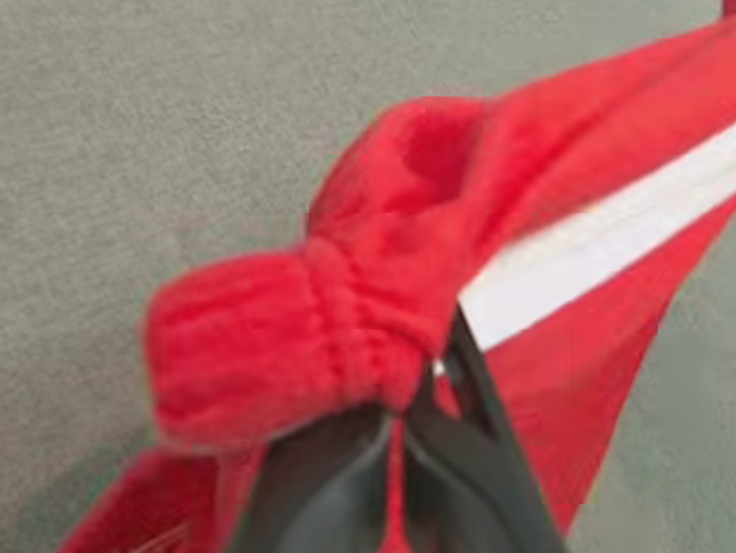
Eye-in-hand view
### So how far away from us is point (198, 151) in this picture?
15.0 in

### distance camera point (268, 42)
17.0 in

### Estimate, in the real 3D scene, the distance from point (675, 417) to point (151, 75).
13.1 in

### How far is point (151, 75) from me, looking through this camera?
15.2 in

### Distance from camera to point (675, 417): does it exceed 10 in? (Y/N)
Y

### distance camera point (453, 15)
20.5 in

### Report the point-to-point distance between point (453, 15) and point (0, 319).
12.8 in

### what is distance of point (0, 319) to the camera
12.2 in

